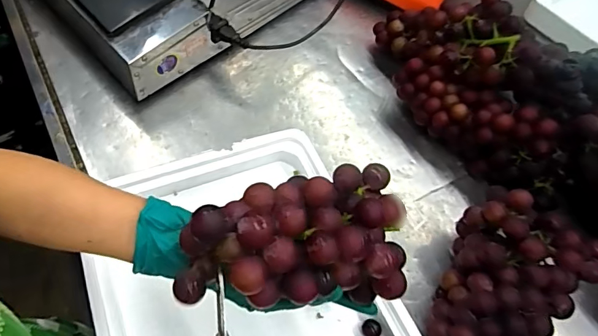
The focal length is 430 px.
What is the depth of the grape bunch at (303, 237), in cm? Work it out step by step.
Edge pixels: (179, 235), (404, 222)
Actual span ≈ 16.8 cm
Span in pixels = √((404 - 179)² + (235 - 222)²) = 225 px
Depth = focal length × actual span / span in pixels = 430 × 16.8 / 225 = 32.1 cm
